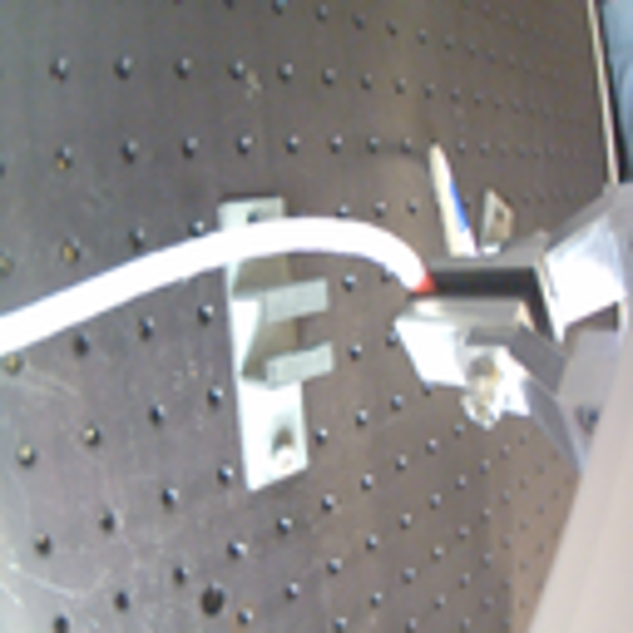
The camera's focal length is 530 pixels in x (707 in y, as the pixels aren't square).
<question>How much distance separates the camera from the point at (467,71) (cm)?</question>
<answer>Roughly 31.1 centimetres.</answer>
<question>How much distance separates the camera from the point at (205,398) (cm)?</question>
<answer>Roughly 20.4 centimetres.</answer>
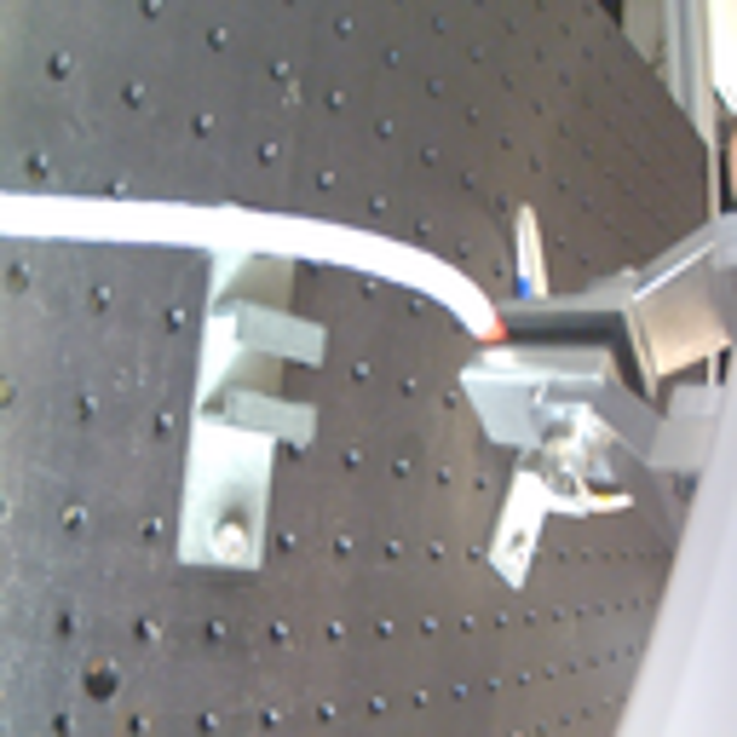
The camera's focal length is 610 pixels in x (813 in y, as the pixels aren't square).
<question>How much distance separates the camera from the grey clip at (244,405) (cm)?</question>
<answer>Roughly 17.4 centimetres.</answer>
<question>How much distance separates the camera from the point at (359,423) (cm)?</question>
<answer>Roughly 23.4 centimetres.</answer>
